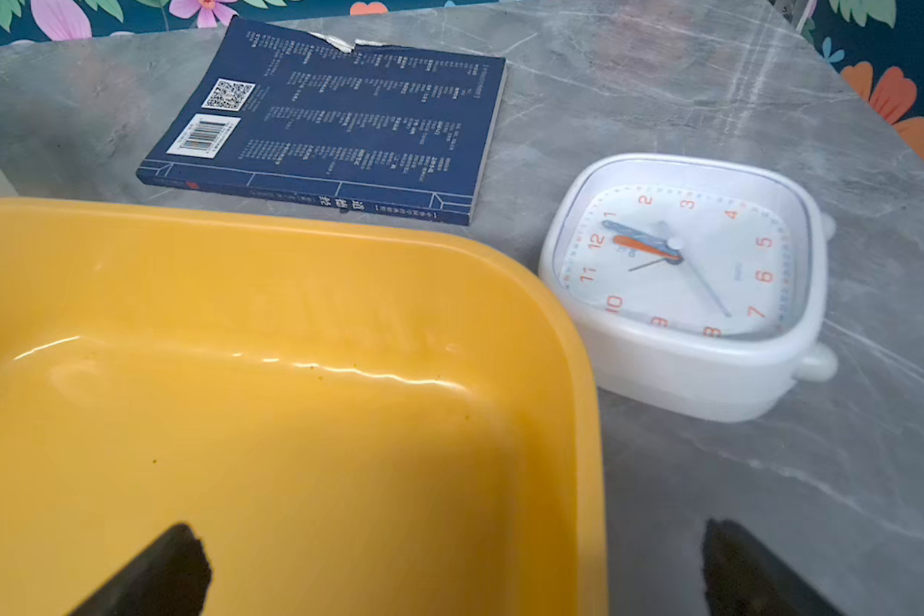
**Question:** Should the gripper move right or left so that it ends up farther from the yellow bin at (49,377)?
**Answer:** right

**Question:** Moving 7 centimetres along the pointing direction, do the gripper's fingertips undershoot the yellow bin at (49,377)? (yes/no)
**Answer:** yes

